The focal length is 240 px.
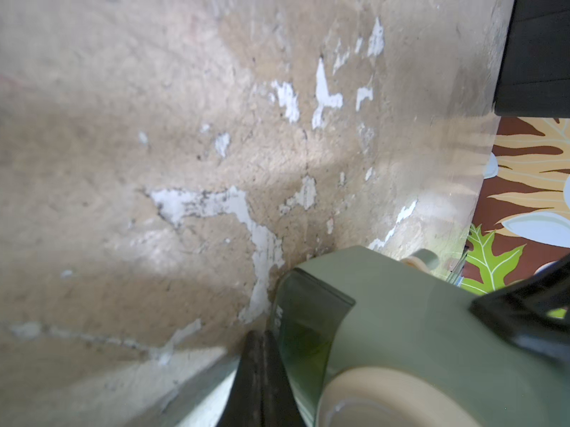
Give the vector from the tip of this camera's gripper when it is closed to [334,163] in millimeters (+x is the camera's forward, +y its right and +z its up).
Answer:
(15, 31, 70)

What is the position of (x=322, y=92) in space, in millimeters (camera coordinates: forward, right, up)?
(93, 14, 43)

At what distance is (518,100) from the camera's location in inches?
14.12

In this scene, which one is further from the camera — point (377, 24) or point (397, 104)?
point (397, 104)

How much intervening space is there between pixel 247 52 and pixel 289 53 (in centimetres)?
1.7

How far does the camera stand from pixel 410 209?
211 millimetres

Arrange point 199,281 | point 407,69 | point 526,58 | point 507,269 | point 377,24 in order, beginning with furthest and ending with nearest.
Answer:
1. point 507,269
2. point 526,58
3. point 407,69
4. point 377,24
5. point 199,281

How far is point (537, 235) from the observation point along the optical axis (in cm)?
54.4

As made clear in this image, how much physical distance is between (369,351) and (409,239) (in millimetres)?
180

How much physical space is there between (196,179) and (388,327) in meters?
0.069

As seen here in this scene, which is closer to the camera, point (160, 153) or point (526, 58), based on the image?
point (160, 153)

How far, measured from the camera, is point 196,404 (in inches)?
3.25

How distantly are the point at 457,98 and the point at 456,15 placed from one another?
2.85 inches

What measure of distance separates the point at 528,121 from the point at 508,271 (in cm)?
30.1

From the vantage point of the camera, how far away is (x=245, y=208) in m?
0.078

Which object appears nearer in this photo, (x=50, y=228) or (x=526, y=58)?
(x=50, y=228)

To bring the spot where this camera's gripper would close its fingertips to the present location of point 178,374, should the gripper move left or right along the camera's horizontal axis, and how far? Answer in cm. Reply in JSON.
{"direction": "left", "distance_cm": 2.5}

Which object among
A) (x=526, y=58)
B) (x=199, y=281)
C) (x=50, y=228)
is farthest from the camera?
(x=526, y=58)

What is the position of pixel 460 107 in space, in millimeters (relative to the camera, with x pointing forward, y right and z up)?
(250, 169, 97)

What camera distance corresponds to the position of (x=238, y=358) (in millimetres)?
94

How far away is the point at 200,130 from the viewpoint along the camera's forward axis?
0.199 feet

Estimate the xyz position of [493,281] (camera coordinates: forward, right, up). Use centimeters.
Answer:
(60.7, 48.0, -14.7)

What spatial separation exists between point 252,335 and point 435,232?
28.6 centimetres

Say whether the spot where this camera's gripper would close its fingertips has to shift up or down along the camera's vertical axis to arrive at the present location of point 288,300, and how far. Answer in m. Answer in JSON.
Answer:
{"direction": "up", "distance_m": 0.018}

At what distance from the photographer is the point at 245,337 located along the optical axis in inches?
3.69

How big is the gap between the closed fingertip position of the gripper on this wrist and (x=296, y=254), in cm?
3.6

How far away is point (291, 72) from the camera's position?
0.259 feet
